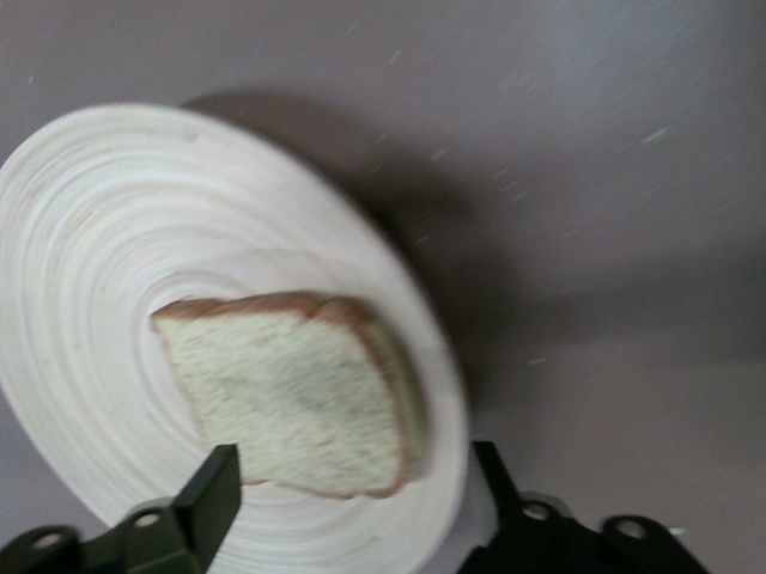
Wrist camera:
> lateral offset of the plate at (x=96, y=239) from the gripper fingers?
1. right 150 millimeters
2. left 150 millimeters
2
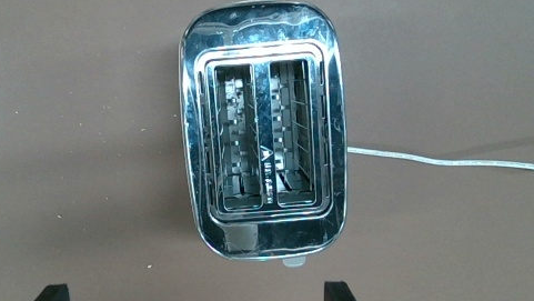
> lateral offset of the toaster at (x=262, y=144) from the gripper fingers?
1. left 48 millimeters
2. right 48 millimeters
2
